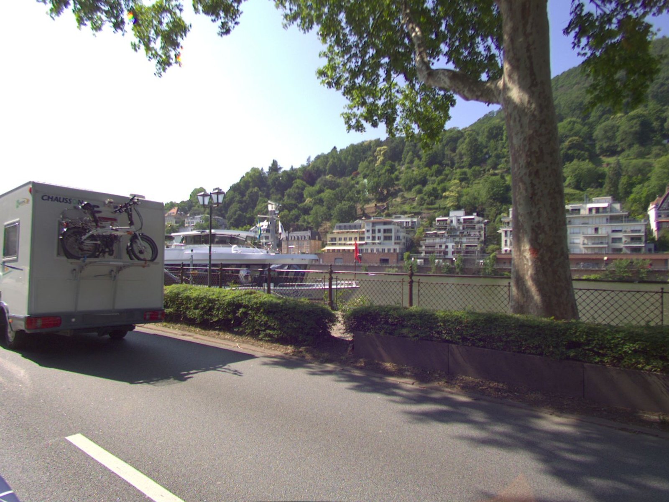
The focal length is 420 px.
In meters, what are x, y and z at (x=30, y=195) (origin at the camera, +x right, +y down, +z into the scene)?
(-4.49, -0.79, 5.82)

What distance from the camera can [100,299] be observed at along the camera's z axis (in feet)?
19.1

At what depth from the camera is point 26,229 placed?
6064 mm

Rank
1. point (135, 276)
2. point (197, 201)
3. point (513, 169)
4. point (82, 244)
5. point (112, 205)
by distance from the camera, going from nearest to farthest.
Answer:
point (82, 244), point (112, 205), point (135, 276), point (513, 169), point (197, 201)

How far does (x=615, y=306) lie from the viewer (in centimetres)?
815

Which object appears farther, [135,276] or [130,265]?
[135,276]

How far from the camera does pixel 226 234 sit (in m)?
33.6

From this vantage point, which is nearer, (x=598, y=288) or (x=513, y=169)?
(x=513, y=169)

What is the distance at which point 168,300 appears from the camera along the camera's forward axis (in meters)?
6.75

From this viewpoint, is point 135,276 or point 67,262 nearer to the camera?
point 67,262

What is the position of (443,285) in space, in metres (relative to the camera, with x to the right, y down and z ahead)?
(2.52, 0.77, 10.02)

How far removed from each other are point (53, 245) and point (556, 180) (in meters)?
7.18

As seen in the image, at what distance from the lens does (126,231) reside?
581cm

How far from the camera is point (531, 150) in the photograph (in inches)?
256

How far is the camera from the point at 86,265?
18.8ft

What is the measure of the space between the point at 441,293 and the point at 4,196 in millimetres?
9011

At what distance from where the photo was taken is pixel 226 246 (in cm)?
3259

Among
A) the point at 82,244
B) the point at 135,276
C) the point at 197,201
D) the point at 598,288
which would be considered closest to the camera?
the point at 82,244

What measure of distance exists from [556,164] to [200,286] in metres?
7.49

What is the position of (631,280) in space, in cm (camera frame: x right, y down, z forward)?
(534, 52, 800)

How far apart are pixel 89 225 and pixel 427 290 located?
7.48 metres

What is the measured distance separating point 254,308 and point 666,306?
722cm

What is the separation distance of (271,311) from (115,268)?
111 inches
